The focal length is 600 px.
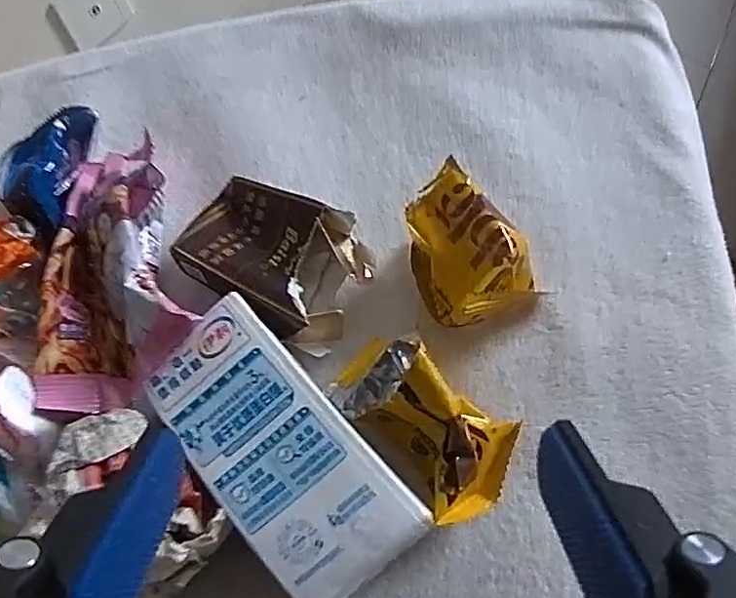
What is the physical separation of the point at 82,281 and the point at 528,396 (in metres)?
0.191

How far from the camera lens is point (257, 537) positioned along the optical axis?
0.181m

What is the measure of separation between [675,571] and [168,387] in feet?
0.592

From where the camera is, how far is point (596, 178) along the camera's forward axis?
0.261 meters

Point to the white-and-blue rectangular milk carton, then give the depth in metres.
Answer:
[292,464], 0.189 metres

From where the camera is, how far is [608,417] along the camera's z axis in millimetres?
216

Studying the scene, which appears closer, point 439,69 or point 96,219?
point 96,219

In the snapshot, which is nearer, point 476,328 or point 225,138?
point 476,328

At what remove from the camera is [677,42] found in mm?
871

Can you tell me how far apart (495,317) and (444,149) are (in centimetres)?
9.0

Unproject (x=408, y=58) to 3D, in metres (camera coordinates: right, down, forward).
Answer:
(0.023, -0.131, 0.309)

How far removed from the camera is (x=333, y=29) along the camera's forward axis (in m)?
0.327

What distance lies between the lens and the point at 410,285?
253 mm

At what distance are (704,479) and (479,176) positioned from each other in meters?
0.166

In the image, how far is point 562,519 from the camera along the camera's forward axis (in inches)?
3.90

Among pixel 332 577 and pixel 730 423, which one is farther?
pixel 730 423

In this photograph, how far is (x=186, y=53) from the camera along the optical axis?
0.342 metres

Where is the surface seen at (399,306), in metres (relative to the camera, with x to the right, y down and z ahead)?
(0.013, 0.003, 0.250)
